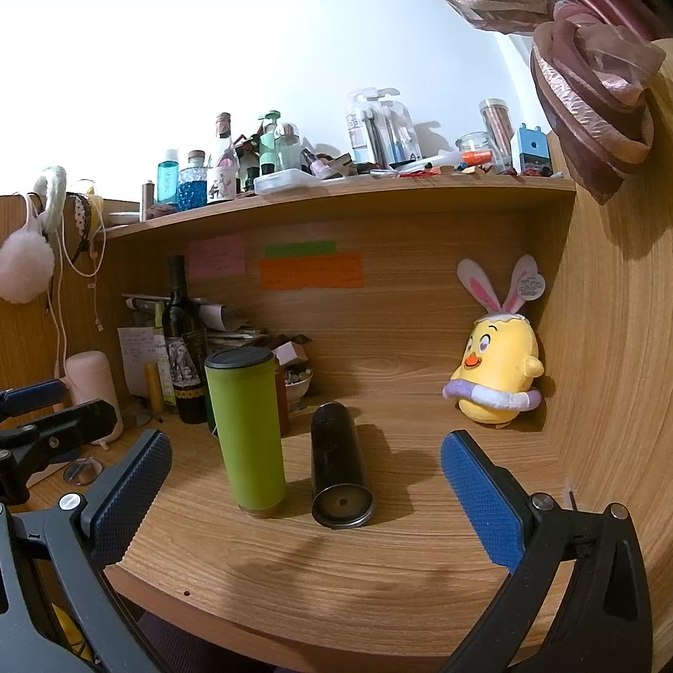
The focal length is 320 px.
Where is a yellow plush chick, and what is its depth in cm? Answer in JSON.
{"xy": [502, 361], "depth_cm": 39.7}
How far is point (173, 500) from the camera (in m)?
0.335
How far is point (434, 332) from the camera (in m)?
0.565
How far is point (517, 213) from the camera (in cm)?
43.8
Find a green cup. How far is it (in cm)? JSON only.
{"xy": [240, 375], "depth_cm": 26.8}
